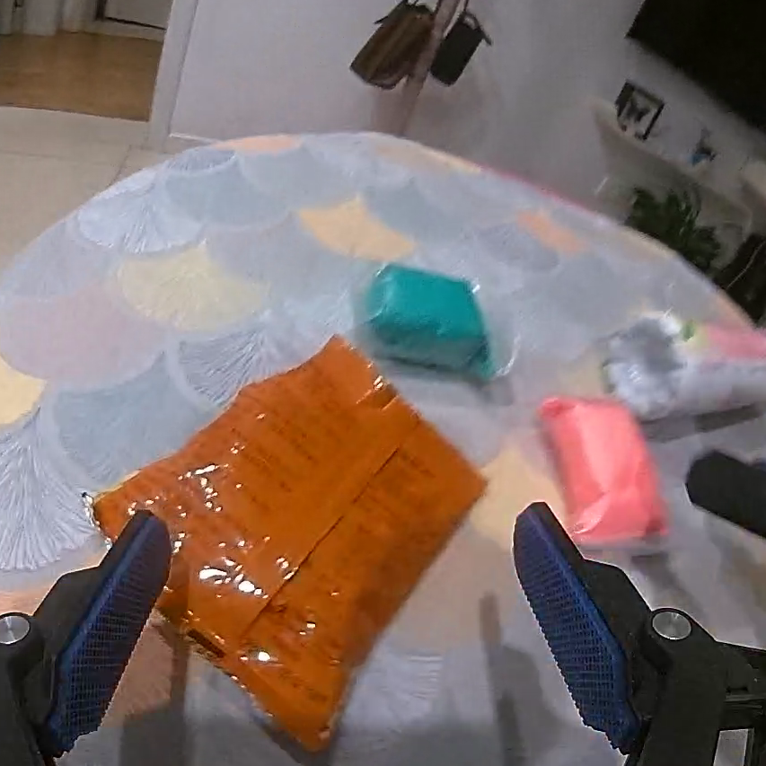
> If the fingers spread to 2 cm, is the teal packet at (x=416, y=316) too wide for them?
(1) No
(2) Yes
(2) Yes
> When the teal packet at (x=416, y=316) is moved to the orange foil packet at (x=306, y=510), is the motion up or down in the image?
(1) down
(2) up
(1) down
> Hey, how would you shift the teal packet at (x=416, y=316) so it ends up where the pink packet at (x=601, y=450) is? Use the camera's left/right, up/down and forward/back.
(1) right by 6.7 cm, up by 4.7 cm, back by 1.0 cm
(2) right by 6.7 cm, down by 4.7 cm, back by 1.0 cm
(3) left by 6.7 cm, down by 4.7 cm, back by 1.0 cm
(4) left by 6.7 cm, up by 4.7 cm, back by 1.0 cm
(2) right by 6.7 cm, down by 4.7 cm, back by 1.0 cm
